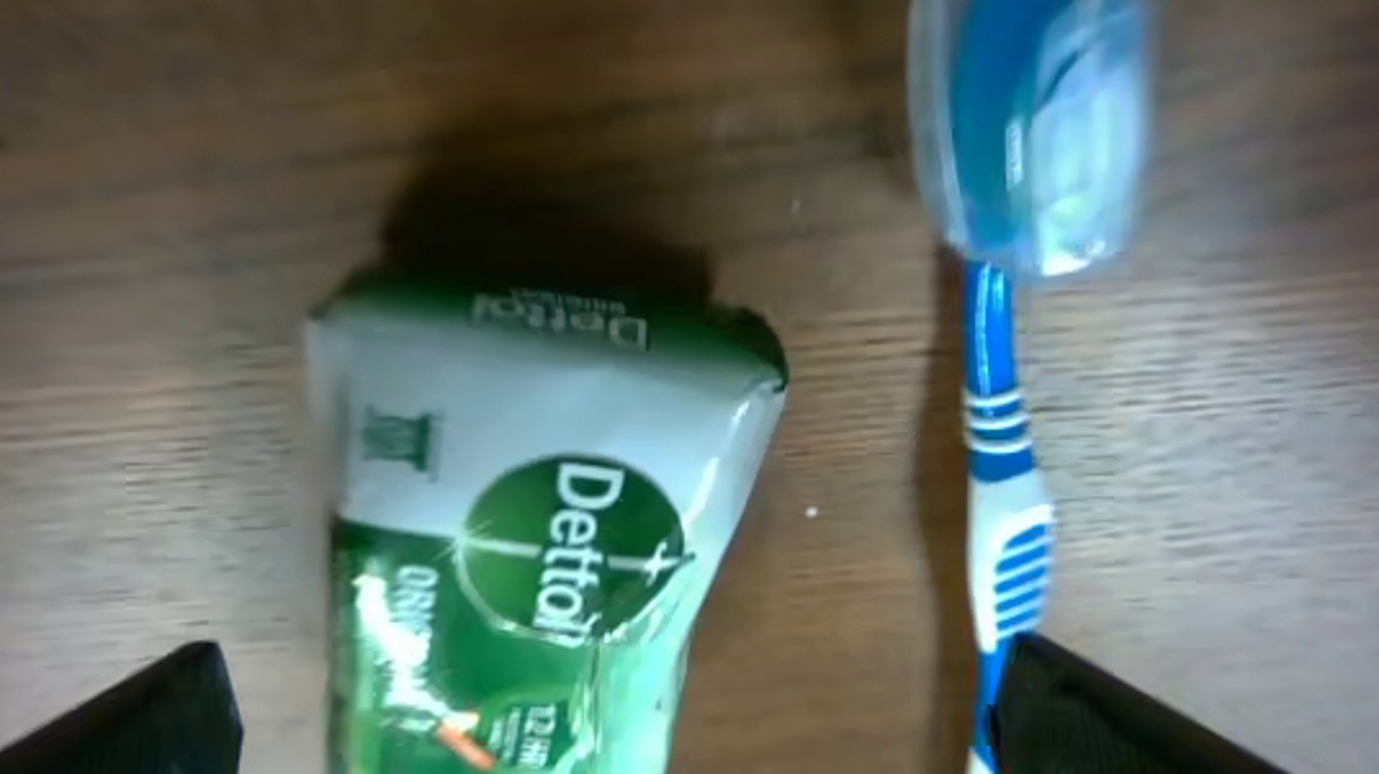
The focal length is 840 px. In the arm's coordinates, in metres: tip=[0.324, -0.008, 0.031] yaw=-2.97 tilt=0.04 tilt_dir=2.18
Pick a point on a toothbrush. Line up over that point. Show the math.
Toothbrush: pixel (1012, 513)
Where the gripper would land: (614, 610)
Error right in the picture ≈ 0.061 m
Error up in the picture ≈ -0.001 m
Picture right, in the arm's axes = (cos(yaw), sin(yaw)) = (cos(-2.97), sin(-2.97)) = (-0.985, -0.171)
Picture up, in the arm's axes = (-sin(yaw), cos(yaw)) = (0.171, -0.985)
Move = error right · picture right + error up · picture up = 0.061 · (-0.985, -0.171) + (-0.001) · (0.171, -0.985) = (-0.060, -0.009) m
Target = tip + move = (0.324, -0.008) + (-0.060, -0.009) = (0.264, -0.017) m
Distance to move = √((-0.060)² + (-0.009)²) = 0.061 m
Already lined up (within 0.02 m)? 0.061 ≥ 0.02, so no
